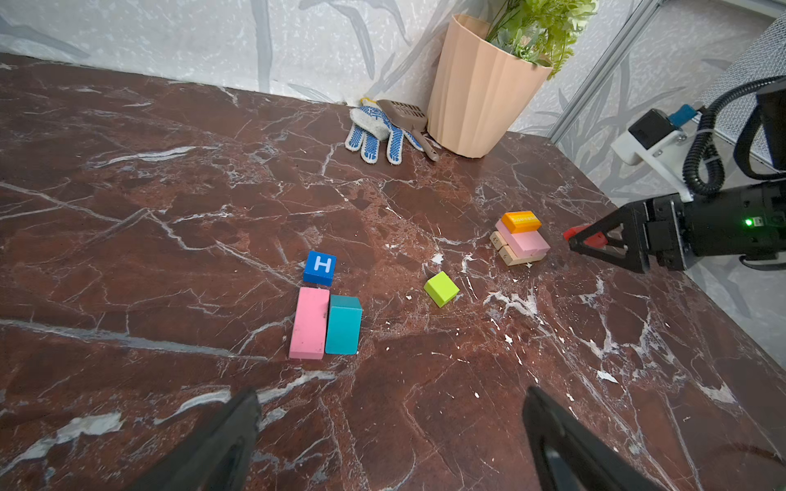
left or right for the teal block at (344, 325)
Left
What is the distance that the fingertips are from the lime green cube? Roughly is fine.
24 centimetres
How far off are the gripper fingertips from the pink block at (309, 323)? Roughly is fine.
18 centimetres
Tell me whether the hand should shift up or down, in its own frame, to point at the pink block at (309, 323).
Down
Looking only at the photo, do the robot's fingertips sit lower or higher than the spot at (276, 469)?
Higher
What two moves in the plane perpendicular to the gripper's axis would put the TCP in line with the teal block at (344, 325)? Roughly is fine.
Left 4 centimetres, down 9 centimetres
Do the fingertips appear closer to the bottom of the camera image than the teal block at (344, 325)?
Yes
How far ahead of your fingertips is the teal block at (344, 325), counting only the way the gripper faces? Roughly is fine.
14 centimetres
